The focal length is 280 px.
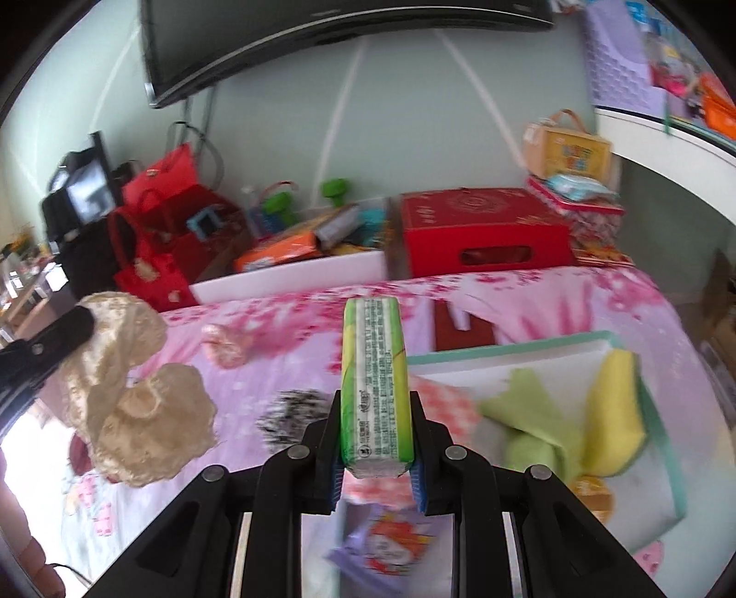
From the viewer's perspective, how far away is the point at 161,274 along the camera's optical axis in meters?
0.514

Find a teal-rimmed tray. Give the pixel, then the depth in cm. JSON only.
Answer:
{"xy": [529, 350], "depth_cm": 26.7}

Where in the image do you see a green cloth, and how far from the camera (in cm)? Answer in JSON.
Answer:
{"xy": [525, 405], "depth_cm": 21.9}

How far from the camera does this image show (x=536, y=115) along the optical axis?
47.5cm

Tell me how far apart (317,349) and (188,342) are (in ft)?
0.846

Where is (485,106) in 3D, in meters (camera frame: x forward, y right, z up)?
(0.489, 0.272, 0.526)

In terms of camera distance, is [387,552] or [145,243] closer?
[387,552]

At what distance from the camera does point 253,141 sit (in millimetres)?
578

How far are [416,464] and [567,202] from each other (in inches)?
24.25

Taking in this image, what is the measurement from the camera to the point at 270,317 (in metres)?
0.427

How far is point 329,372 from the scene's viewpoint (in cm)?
32.5

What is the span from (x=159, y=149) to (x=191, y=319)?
0.613m

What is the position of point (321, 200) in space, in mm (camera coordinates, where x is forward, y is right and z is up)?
(692, -137, 330)

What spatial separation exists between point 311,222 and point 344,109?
0.309 meters

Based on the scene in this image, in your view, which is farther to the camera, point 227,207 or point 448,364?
point 227,207

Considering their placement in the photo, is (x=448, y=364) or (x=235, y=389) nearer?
(x=448, y=364)

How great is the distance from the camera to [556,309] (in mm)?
323

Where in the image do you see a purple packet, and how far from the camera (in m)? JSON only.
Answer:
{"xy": [387, 548], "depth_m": 0.150}

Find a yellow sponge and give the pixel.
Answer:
[614,414]

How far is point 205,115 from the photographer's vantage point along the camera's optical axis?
0.508 m

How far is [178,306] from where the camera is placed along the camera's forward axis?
1.833 feet
